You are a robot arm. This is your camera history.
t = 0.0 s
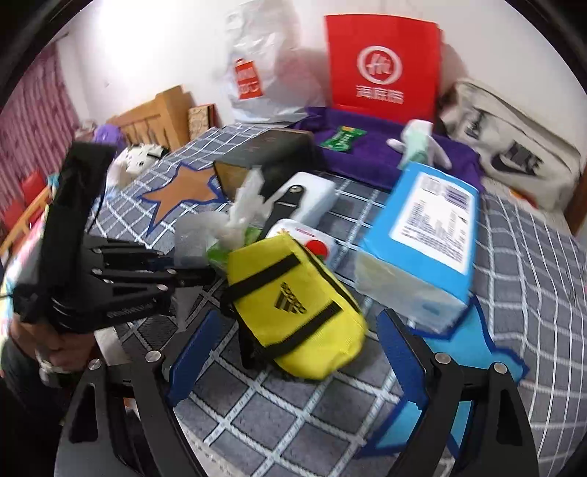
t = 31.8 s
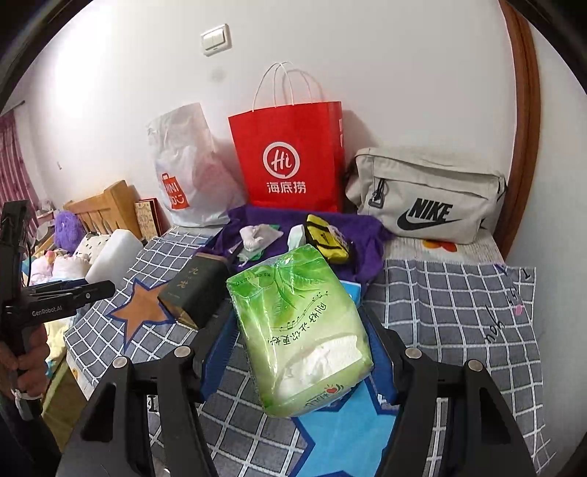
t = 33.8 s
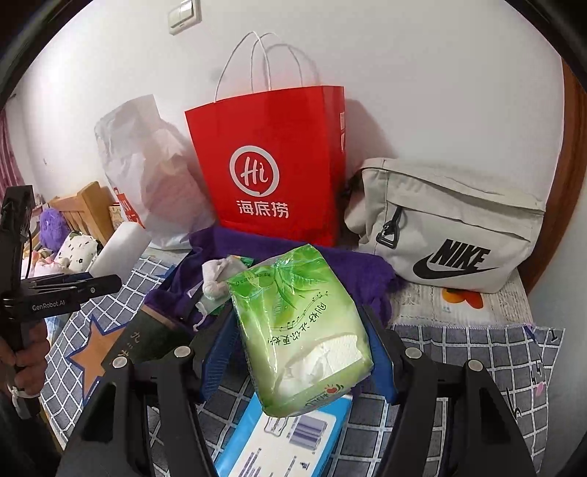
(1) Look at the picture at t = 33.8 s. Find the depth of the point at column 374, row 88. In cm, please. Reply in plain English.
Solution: The z-distance from the camera to the point at column 374, row 88 is 28.9 centimeters.
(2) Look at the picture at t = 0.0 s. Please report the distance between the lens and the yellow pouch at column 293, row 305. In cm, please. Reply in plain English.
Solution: Relative to the camera, the yellow pouch at column 293, row 305 sits at a depth of 15.7 centimeters.
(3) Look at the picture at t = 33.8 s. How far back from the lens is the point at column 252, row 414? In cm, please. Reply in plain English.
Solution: From where the picture was taken, the point at column 252, row 414 is about 16.5 centimeters away.
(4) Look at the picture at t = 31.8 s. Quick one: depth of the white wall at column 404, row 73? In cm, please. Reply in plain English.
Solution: From where the picture was taken, the white wall at column 404, row 73 is about 35.9 centimeters away.
